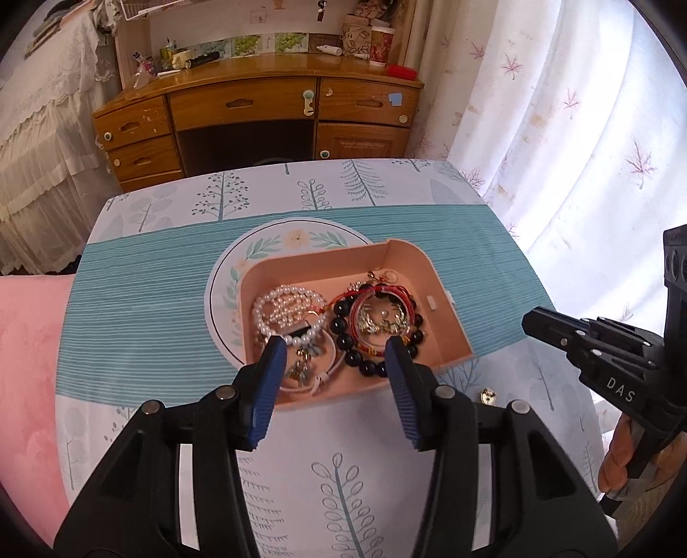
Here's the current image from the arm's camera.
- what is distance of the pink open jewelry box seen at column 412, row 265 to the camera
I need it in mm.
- 266 mm.
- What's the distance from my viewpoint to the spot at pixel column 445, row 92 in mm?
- 594 mm.
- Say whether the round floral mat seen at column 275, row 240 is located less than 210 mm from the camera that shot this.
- No.
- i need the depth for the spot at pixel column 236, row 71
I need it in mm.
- 631 mm.
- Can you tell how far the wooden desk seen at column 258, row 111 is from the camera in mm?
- 711 mm.
